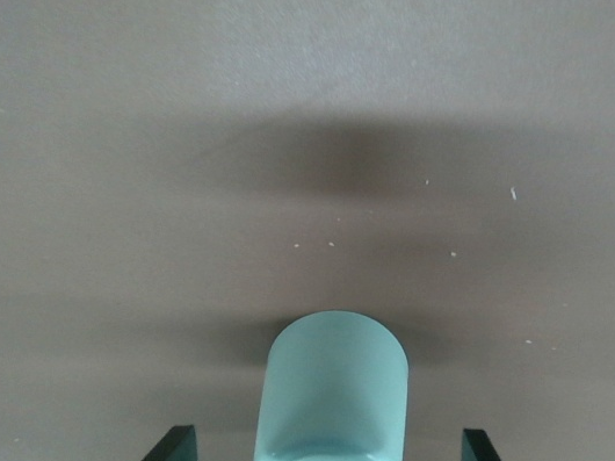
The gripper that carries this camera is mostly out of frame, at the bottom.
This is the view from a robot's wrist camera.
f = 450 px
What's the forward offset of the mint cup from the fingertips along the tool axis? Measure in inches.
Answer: about 0.4 inches
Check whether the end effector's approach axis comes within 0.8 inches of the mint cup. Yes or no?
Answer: yes
